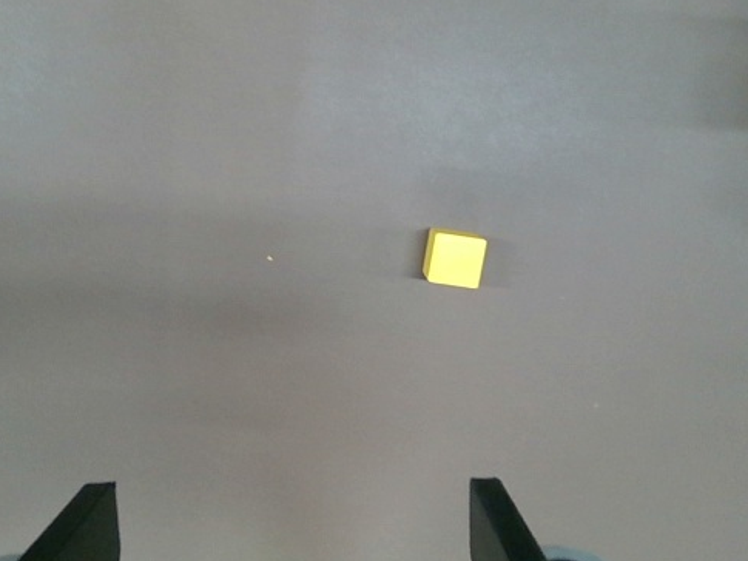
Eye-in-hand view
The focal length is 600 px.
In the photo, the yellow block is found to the right of the gripper.
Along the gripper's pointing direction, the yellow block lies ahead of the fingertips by 417 millimetres.
